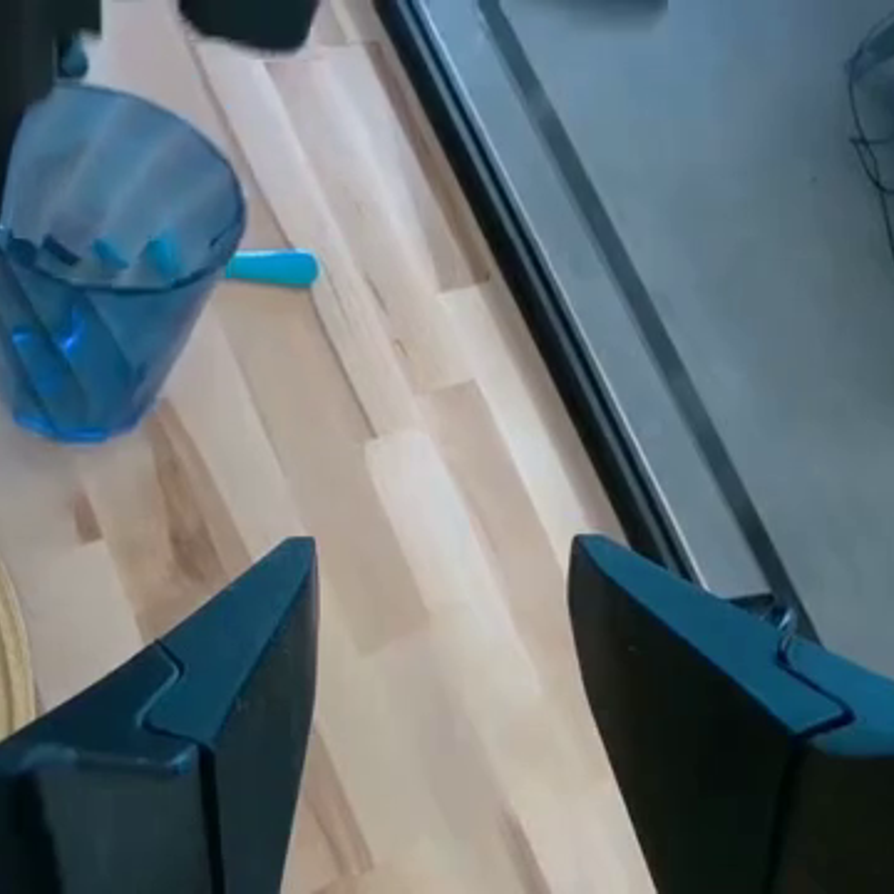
Figure out the distance from the fingertips to the blue cup seen at <93, 261>. Answer in centimetres. Number only.
=> 20.5
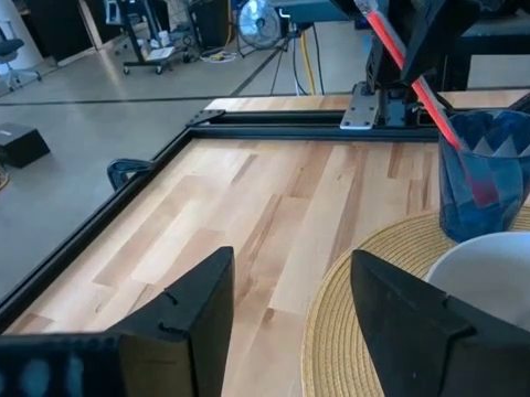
Figure out the distance from the fingertips to the blue cup seen at <490, 165>. Answer in centimetres. Number only.
=> 25.9
